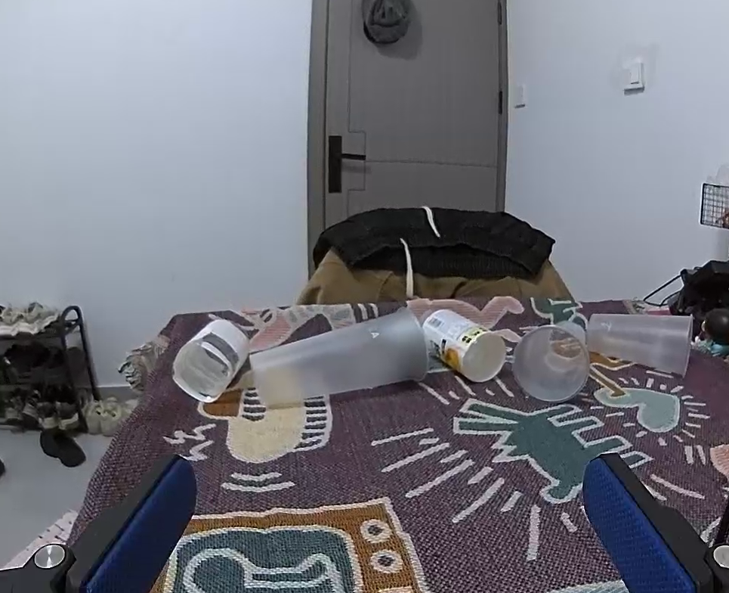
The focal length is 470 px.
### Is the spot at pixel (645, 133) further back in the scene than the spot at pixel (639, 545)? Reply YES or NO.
YES

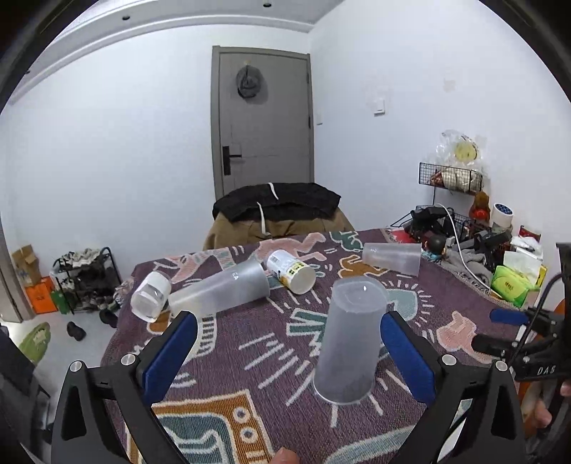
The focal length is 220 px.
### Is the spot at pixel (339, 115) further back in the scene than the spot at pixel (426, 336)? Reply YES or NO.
YES

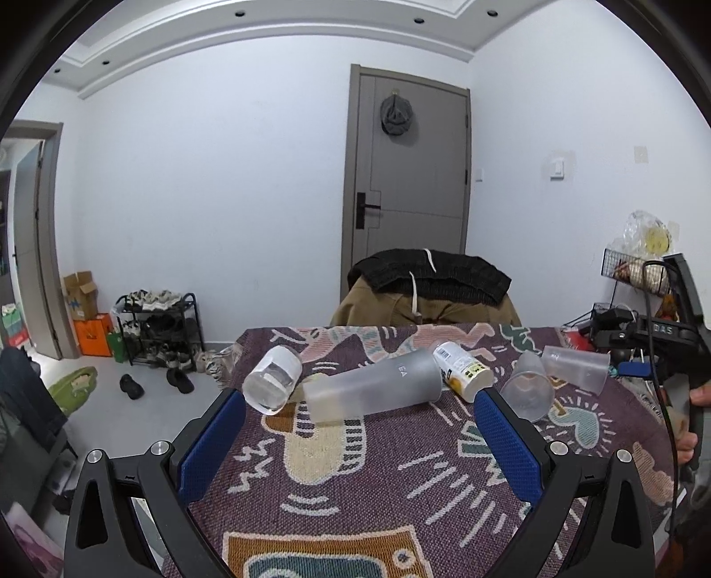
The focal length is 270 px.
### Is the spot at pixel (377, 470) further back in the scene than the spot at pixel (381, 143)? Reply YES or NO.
NO

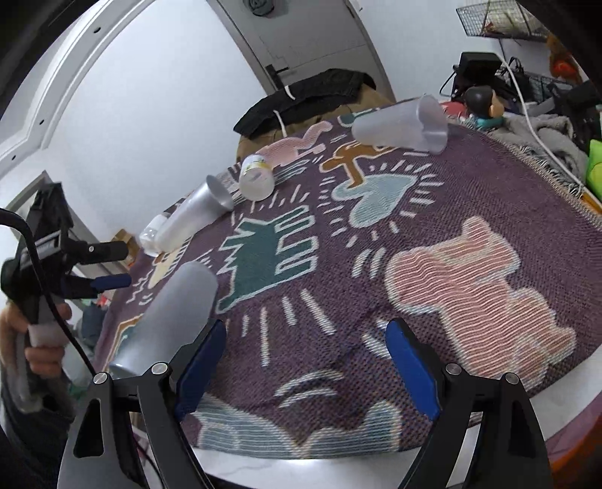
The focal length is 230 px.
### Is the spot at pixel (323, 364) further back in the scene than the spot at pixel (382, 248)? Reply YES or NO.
NO

